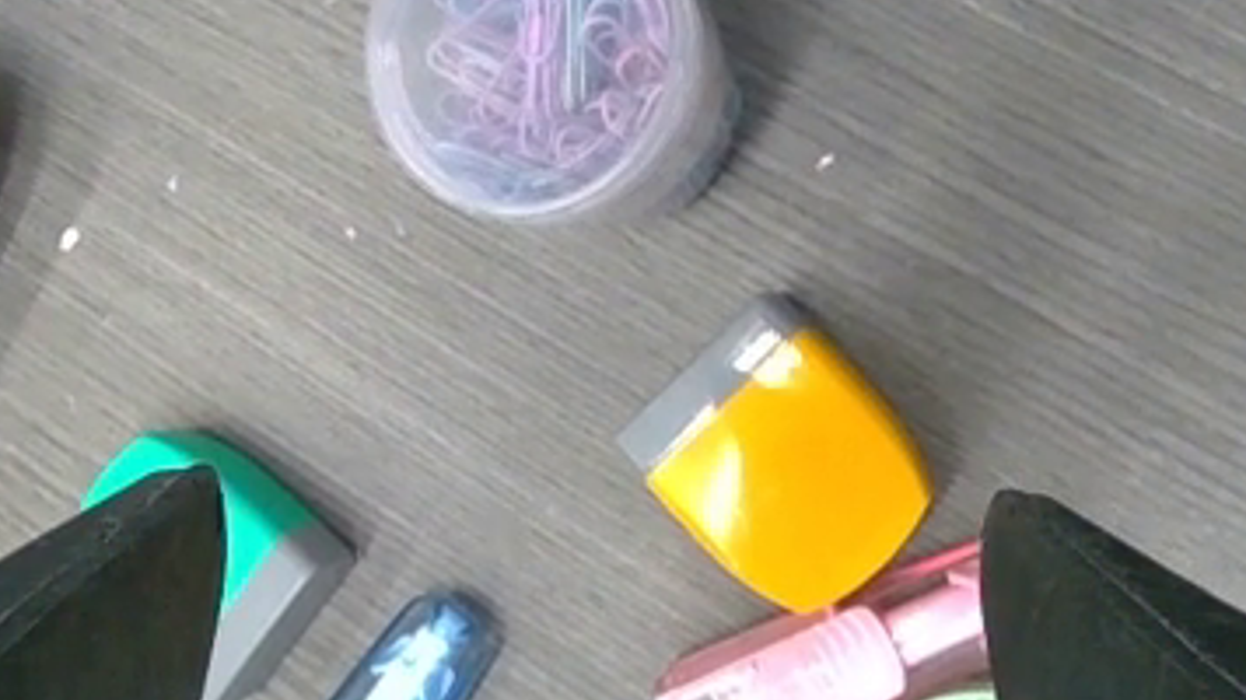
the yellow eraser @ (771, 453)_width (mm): 52
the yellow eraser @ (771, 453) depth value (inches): 11
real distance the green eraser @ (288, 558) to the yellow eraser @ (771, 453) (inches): 4
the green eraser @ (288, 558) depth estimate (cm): 31
